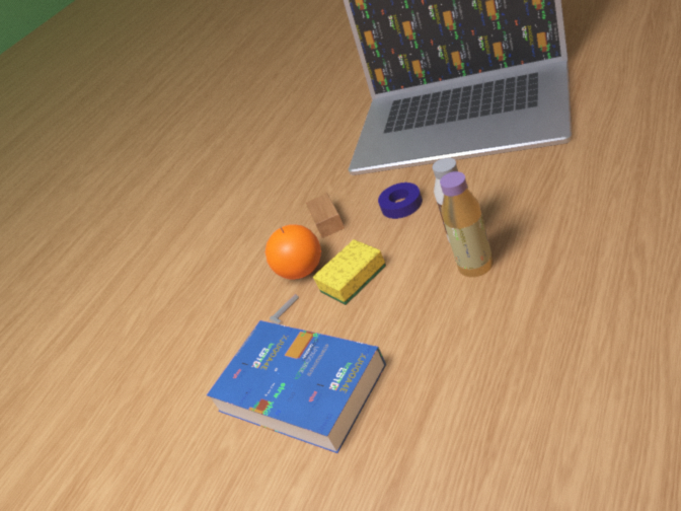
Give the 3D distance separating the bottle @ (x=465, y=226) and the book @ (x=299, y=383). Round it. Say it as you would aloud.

twenty-seven centimetres

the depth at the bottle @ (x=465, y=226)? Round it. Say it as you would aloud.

seventy-eight centimetres

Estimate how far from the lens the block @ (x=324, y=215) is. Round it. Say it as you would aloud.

ninety-nine centimetres

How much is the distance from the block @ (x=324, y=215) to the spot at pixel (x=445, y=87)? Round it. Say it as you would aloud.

thirty-nine centimetres

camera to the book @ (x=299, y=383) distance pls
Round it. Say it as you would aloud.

seventy-five centimetres

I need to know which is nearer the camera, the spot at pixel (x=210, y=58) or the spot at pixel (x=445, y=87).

the spot at pixel (x=445, y=87)

